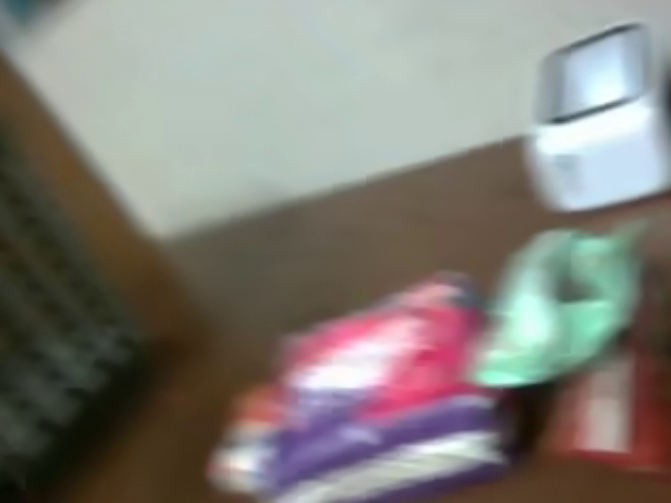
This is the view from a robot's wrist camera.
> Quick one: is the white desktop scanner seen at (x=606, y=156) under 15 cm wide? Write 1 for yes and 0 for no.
1
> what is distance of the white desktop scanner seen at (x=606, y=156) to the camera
46.5 cm
